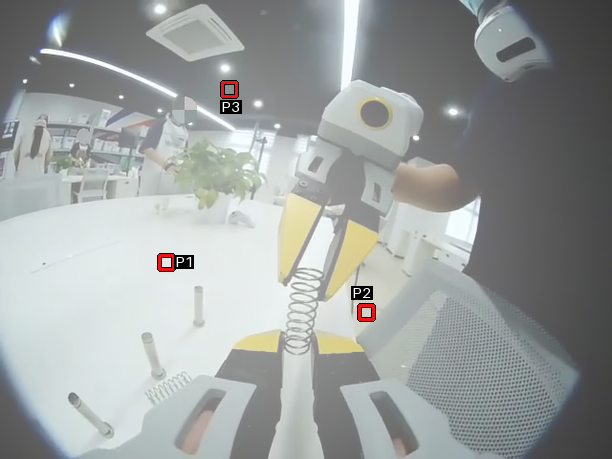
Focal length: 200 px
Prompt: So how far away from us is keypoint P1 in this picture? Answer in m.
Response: 0.4 metres.

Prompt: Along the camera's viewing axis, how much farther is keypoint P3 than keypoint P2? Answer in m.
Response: 1.1 metres.

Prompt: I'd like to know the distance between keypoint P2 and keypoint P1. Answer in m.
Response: 2.1 metres.

